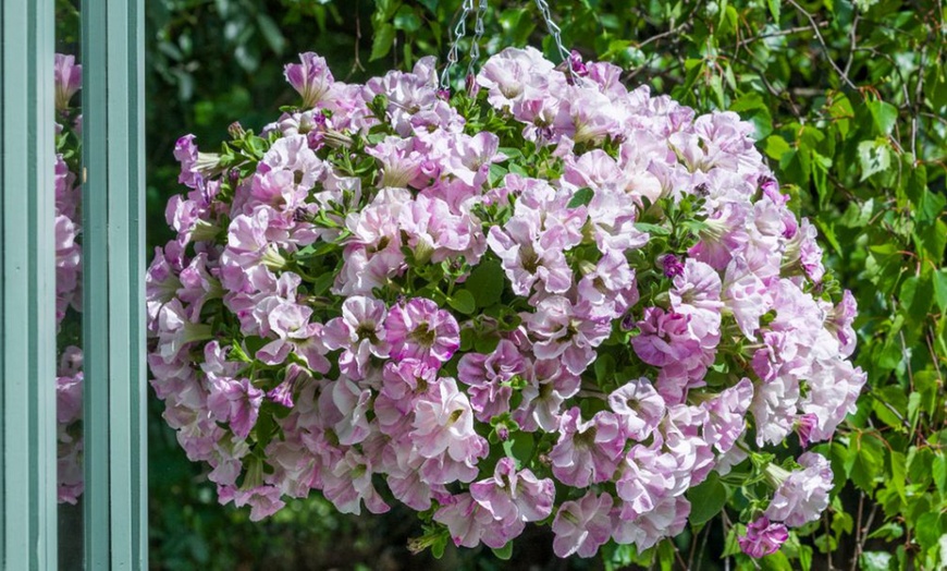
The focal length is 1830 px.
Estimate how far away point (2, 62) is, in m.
1.325
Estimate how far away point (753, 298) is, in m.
1.566
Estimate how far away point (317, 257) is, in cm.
161.8
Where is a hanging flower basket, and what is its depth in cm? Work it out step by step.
Location: (501, 310)
Edge pixels: (152, 266), (849, 353)
Size in the image = sqrt((849 - 152)^2 + (353 - 266)^2) = 702 px
Physical size ≈ 61.0 cm
Depth = focal length * physical size / size in the image = 1830 * 61.0 / 702 = 159.0 cm
